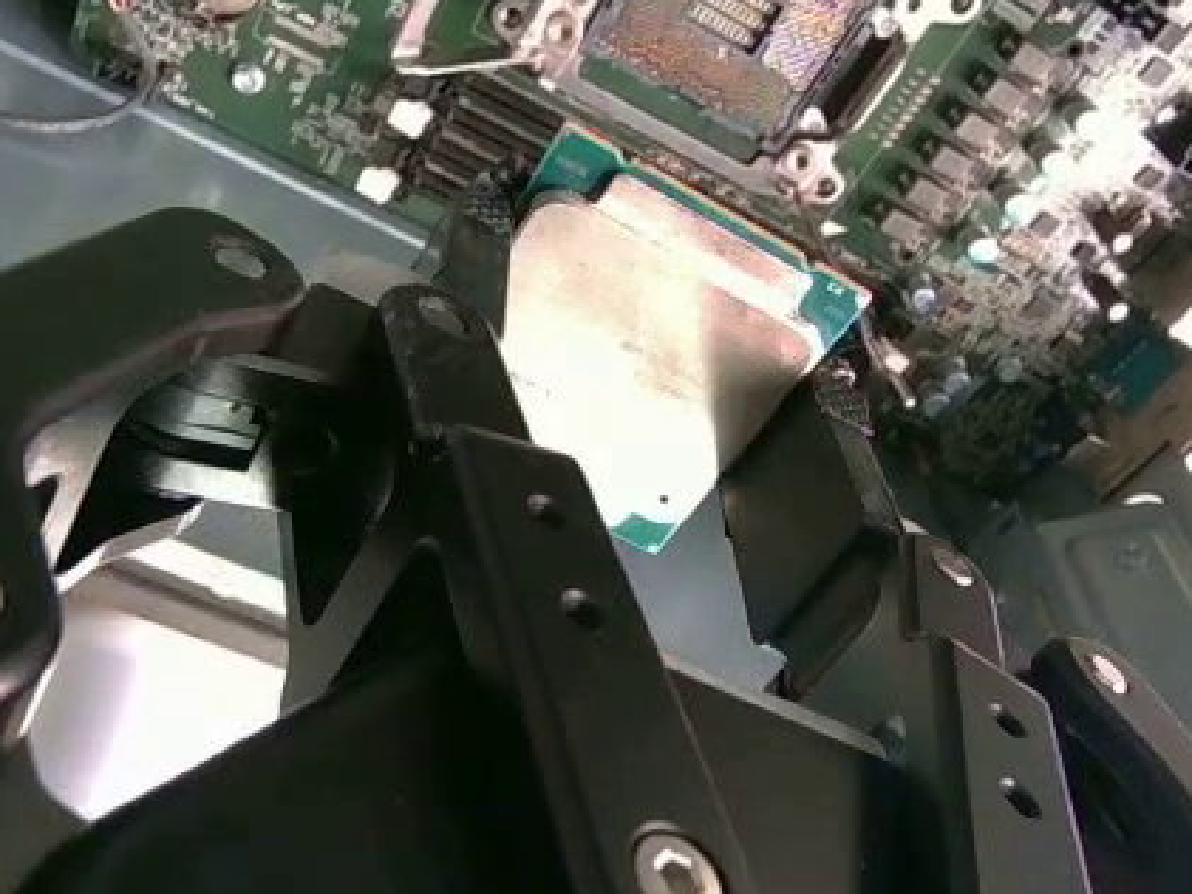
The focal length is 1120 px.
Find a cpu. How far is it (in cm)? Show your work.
Location: (658, 326)
Endpoints: (509, 276), (762, 426)
Span in pixels = sqrt((762 - 509)^2 + (426 - 276)^2) = 294 px
True span ≈ 4.0 cm
Depth = focal length * true span / span in pixels = 1120 * 4.0 / 294 = 15.2 cm
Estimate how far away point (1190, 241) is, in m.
0.299
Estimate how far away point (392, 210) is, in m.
0.306
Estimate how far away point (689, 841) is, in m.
0.066
